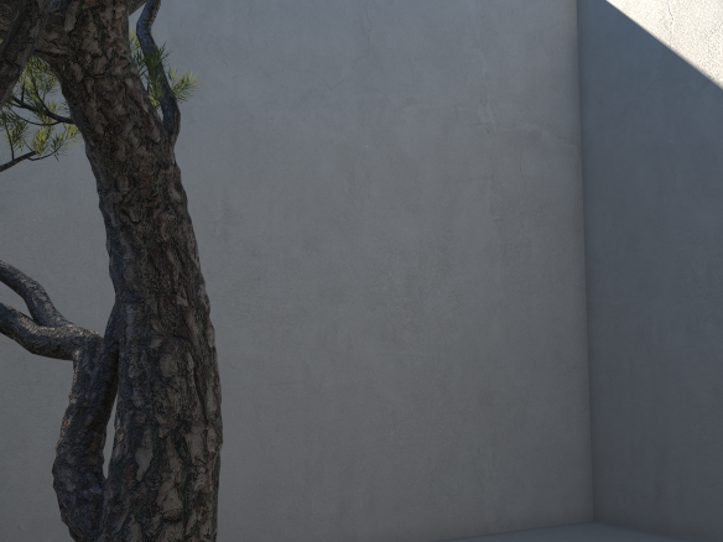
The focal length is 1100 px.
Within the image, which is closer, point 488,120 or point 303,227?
point 303,227

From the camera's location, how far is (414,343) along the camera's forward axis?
5.00 m

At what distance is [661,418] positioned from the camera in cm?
501

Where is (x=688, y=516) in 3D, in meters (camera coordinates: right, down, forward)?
(1.47, 1.10, 4.84)

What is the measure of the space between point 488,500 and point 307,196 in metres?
1.67

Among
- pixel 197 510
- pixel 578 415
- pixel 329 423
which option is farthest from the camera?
pixel 578 415

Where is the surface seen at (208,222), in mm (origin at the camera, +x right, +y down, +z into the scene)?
(-635, -203, 4577)

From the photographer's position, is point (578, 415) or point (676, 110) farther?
point (578, 415)

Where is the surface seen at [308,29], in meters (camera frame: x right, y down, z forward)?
(-0.23, -1.07, 4.86)

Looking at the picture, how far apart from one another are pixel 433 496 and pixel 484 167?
1.57 metres

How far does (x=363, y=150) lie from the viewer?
16.2 ft

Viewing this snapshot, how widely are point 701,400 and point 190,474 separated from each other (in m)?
3.84

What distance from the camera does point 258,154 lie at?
185 inches

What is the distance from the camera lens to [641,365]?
513cm

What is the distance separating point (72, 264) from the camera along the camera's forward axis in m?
4.30

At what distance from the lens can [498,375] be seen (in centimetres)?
521

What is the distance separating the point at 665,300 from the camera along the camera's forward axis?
4998 millimetres

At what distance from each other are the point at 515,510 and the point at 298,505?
1145 millimetres

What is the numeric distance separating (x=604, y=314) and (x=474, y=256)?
0.74 meters

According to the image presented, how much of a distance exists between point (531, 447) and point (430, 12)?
2128 millimetres

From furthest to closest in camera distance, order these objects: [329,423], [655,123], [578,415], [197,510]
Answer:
[578,415], [655,123], [329,423], [197,510]

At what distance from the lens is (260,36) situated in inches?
187

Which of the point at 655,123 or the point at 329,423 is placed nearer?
the point at 329,423
